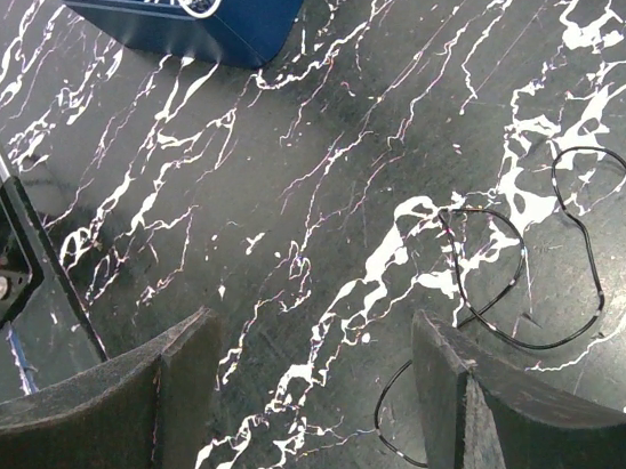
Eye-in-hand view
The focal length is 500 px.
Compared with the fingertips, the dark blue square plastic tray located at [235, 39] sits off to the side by 5.0 centimetres left.
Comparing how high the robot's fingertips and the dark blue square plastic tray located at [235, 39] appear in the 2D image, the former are lower.
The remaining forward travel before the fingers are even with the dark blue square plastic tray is 20.6 centimetres.
